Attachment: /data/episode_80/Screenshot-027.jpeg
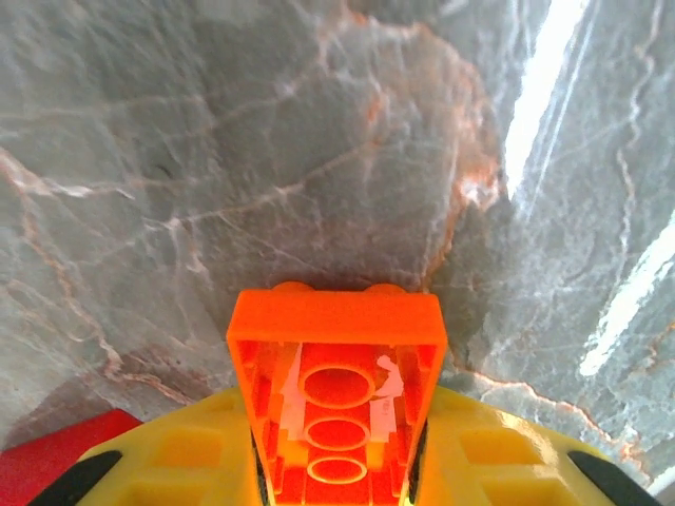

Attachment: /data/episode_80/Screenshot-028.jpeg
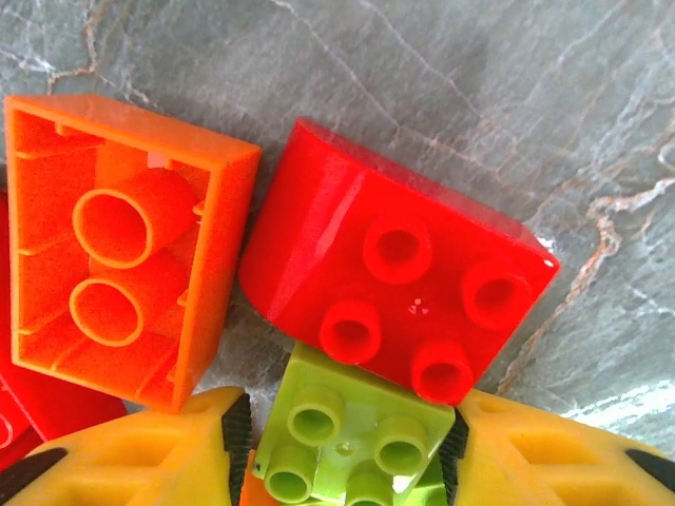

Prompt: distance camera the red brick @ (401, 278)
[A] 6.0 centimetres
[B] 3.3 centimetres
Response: A

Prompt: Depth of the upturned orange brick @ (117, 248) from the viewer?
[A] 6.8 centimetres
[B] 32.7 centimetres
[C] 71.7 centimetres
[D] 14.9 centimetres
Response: A

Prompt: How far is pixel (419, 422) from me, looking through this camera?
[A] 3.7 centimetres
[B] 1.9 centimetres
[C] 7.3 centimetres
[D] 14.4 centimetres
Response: C

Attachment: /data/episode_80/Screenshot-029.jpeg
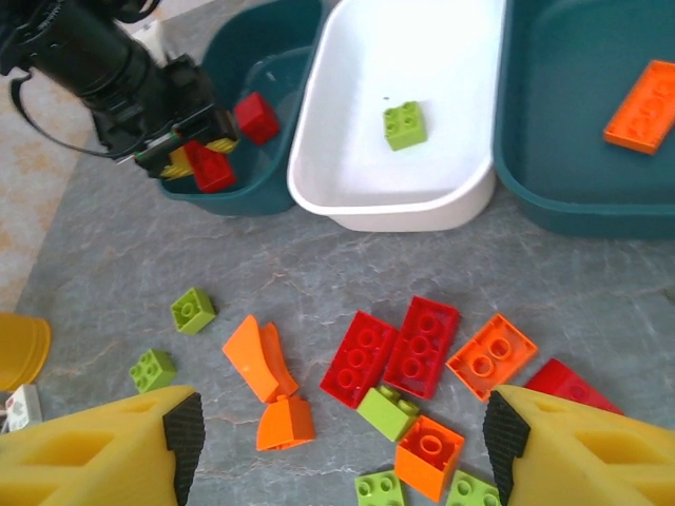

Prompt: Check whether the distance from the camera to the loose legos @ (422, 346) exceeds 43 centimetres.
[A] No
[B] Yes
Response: A

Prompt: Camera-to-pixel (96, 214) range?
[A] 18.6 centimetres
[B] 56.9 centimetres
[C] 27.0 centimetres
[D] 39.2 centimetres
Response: B

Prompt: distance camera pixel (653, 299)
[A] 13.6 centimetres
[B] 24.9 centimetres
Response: B

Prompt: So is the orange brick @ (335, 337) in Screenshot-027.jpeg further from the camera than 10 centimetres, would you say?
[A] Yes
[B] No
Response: B

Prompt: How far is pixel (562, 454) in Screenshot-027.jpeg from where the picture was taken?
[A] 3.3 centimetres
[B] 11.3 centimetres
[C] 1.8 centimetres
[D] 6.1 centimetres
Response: D

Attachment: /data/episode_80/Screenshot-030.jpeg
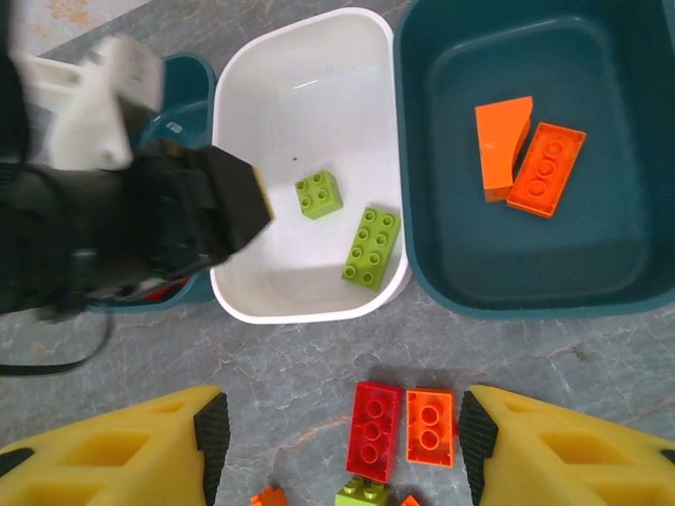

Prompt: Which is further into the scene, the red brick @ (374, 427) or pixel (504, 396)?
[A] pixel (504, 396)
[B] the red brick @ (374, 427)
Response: B

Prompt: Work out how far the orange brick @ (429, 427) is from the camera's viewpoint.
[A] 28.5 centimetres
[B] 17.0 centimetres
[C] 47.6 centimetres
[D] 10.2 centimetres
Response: A

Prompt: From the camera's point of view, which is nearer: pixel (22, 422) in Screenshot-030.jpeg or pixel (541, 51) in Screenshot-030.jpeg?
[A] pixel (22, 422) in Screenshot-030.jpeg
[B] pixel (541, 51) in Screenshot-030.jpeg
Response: B

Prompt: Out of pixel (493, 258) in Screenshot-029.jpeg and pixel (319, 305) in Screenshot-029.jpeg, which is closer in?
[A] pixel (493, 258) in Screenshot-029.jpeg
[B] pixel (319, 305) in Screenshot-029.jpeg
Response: A

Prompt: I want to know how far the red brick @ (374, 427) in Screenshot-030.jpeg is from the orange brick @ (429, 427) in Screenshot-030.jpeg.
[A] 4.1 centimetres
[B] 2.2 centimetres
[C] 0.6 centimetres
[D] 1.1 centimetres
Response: A

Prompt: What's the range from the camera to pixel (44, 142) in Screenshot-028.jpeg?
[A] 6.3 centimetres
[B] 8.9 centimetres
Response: A

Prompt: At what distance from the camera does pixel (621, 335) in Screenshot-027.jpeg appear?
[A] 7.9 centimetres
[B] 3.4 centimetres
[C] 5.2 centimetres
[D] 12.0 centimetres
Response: A

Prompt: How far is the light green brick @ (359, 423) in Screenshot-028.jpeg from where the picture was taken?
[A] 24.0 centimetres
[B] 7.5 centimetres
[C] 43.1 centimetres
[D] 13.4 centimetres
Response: B

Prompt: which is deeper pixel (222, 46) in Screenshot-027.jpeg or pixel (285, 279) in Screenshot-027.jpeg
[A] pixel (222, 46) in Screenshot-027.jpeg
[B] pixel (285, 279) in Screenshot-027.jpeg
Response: B

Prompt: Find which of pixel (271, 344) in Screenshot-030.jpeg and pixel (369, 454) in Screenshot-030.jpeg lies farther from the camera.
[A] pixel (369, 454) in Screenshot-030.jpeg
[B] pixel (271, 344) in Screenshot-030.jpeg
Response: B

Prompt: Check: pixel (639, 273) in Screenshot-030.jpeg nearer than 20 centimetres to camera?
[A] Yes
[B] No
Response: B

